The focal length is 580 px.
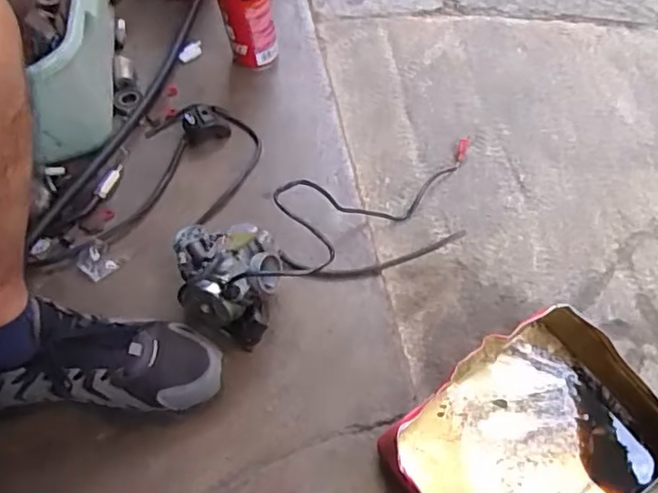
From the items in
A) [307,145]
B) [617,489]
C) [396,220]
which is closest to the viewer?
[617,489]

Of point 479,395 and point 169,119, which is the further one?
point 169,119

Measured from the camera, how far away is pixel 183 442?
0.617 m

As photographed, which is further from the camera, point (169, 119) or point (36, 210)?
point (169, 119)

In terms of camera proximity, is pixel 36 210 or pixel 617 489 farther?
pixel 36 210

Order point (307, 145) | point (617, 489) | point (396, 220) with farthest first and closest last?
point (307, 145) > point (396, 220) > point (617, 489)

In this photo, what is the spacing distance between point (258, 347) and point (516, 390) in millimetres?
295

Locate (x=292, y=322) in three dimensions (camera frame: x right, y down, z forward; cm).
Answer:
(-3.9, 8.9, 66.9)

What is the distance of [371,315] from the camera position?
67.4 cm

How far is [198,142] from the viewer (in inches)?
32.89

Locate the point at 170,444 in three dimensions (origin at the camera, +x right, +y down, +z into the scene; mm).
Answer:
(-163, 209, 617)

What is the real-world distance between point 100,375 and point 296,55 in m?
0.572

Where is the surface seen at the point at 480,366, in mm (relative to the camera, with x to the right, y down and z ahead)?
(174, 137, 635)

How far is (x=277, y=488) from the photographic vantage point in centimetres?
58.2

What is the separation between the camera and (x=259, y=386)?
0.635 meters

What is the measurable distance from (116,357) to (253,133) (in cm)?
38.0

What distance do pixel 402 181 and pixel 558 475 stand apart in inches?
16.56

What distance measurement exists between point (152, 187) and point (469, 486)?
54.8 centimetres

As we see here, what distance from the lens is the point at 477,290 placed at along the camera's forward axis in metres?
0.701

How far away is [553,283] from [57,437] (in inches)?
23.36

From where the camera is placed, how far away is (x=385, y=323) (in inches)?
26.33

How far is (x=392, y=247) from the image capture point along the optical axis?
2.389ft

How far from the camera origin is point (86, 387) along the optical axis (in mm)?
586
